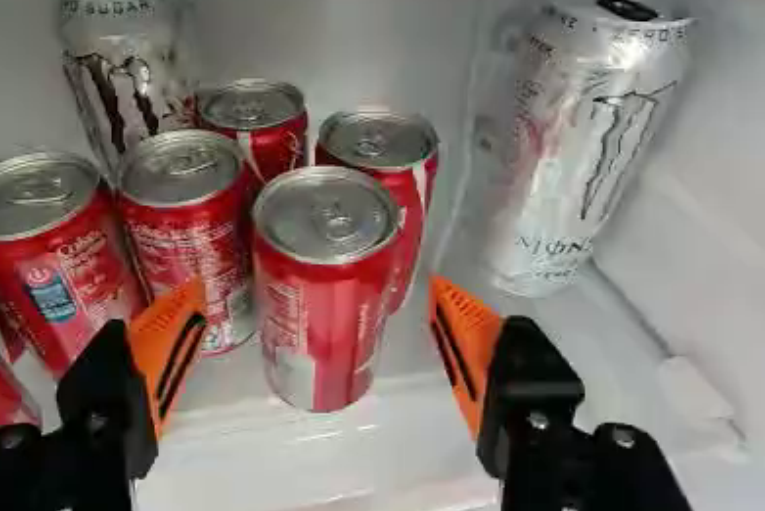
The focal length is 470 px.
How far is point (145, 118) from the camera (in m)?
0.233
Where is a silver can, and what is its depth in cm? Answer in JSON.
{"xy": [124, 71], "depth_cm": 21.7}
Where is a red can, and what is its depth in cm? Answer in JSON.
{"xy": [325, 296], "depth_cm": 16.3}
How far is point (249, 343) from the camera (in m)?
0.246
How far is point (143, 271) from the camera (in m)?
0.209
